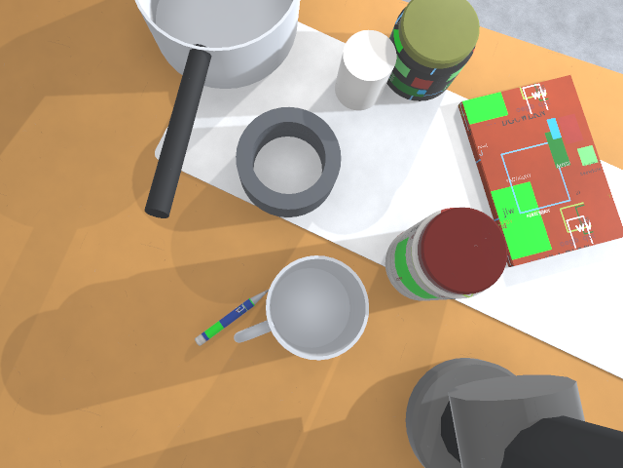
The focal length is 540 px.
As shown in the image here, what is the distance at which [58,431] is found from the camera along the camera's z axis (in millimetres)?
544

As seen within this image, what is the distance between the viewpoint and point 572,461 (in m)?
0.334

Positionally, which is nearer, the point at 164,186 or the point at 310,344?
the point at 164,186

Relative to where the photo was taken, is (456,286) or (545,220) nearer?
(456,286)

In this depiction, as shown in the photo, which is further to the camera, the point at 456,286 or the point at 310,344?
the point at 310,344

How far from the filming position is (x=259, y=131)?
54.9 cm

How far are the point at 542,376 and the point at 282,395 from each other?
0.827 feet

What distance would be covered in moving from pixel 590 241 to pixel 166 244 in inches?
18.07

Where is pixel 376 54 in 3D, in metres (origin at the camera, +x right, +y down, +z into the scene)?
(0.064, -0.178, 0.534)

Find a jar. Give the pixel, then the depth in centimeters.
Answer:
(431,46), 52.3 centimeters

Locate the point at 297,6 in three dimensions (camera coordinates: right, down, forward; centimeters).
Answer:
(-1.4, -22.8, 53.9)

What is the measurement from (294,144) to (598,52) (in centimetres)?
147.8

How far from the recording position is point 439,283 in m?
0.443

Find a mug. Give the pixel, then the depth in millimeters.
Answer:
[313, 308], 573 millimeters

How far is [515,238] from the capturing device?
1.924ft

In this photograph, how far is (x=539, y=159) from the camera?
1.971ft

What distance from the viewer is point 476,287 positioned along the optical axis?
0.443 metres

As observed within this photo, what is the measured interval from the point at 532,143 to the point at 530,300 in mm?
173

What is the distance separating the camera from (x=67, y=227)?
573 mm

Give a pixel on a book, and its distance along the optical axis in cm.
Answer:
[540, 170], 59.9 cm
